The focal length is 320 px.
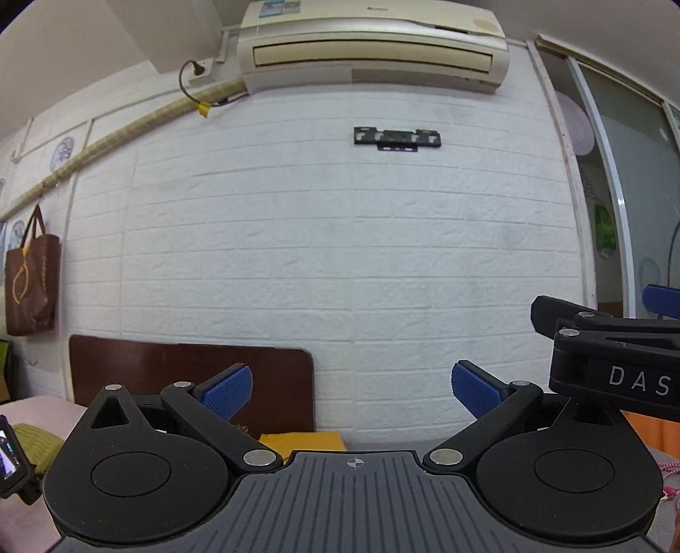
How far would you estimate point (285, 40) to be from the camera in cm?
69.5

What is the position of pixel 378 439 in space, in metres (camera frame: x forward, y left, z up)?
(0.749, -0.063, -0.387)

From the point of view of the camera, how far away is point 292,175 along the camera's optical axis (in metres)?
0.80

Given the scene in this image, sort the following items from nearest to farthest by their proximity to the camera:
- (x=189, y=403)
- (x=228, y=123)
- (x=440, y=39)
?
(x=189, y=403), (x=440, y=39), (x=228, y=123)

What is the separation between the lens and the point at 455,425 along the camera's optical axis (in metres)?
0.75

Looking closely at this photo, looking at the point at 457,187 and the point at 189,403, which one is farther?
the point at 457,187

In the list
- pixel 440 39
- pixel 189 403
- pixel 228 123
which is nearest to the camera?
pixel 189 403

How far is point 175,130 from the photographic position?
800mm

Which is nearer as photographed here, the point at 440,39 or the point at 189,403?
the point at 189,403

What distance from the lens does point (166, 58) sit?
0.80m

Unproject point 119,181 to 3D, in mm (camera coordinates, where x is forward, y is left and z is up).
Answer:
(771, 751, 340)

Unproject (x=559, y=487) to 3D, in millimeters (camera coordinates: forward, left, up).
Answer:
(44, -41, -40)

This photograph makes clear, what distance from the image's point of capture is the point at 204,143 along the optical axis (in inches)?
31.48

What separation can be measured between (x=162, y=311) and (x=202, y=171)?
16.04 inches

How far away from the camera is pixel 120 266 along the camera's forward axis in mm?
756

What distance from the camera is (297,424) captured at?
728mm

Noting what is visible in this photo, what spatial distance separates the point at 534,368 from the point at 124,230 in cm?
125.3

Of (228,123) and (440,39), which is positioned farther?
(228,123)

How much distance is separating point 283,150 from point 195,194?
27.5 centimetres

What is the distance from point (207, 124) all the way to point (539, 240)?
1.04m

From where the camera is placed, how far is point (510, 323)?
767 millimetres

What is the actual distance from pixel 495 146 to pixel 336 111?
1.561ft

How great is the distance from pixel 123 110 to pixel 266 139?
0.67m
